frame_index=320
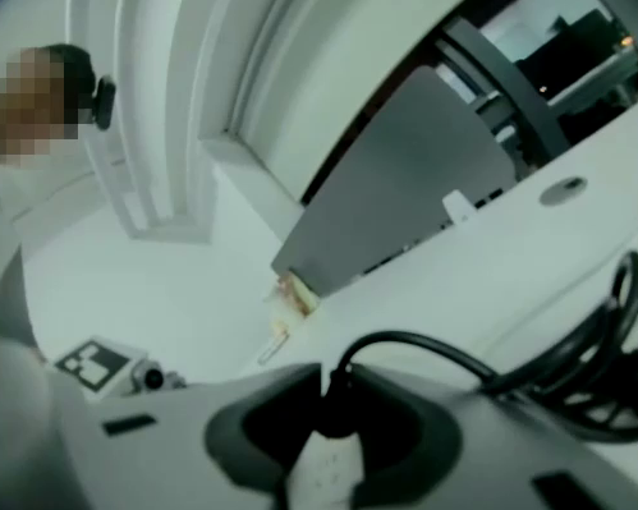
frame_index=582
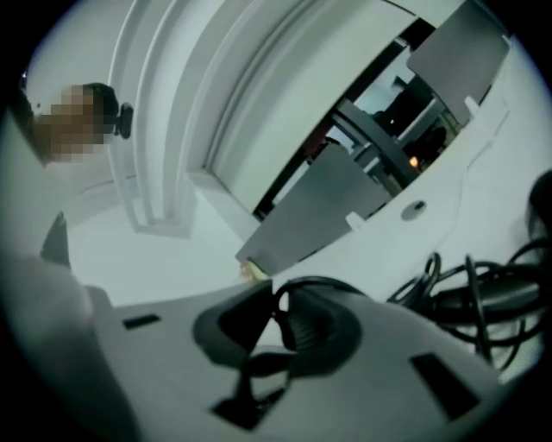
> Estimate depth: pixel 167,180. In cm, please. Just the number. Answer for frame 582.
100.4
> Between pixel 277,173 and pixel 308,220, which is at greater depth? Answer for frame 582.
pixel 277,173
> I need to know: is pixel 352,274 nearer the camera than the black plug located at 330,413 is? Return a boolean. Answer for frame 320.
False
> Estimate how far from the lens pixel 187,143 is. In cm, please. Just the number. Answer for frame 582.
76.7
